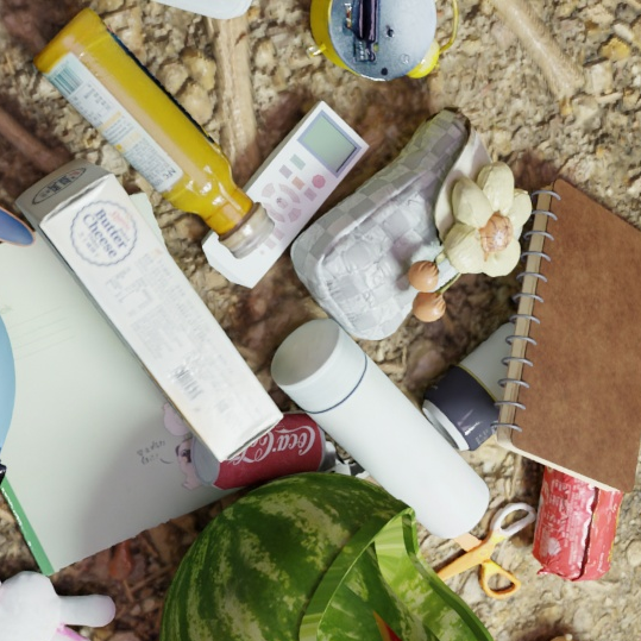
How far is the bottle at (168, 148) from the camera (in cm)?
74.2
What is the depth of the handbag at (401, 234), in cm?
81.8
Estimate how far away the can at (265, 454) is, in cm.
85.1
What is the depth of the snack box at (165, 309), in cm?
75.3
